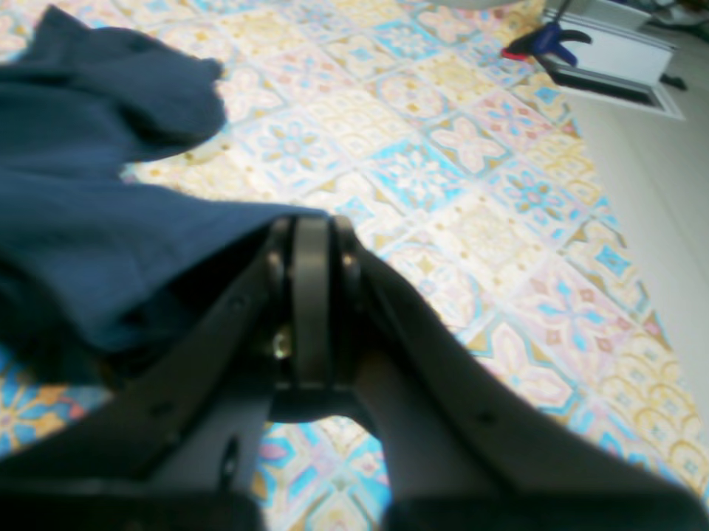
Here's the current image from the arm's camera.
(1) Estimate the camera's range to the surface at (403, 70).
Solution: ~50.4 centimetres.
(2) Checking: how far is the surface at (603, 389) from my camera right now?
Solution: ~32.0 centimetres.
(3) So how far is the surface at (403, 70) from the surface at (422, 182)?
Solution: ~19.2 centimetres.
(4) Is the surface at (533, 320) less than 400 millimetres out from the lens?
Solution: Yes.
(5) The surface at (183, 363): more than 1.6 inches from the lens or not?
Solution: Yes.
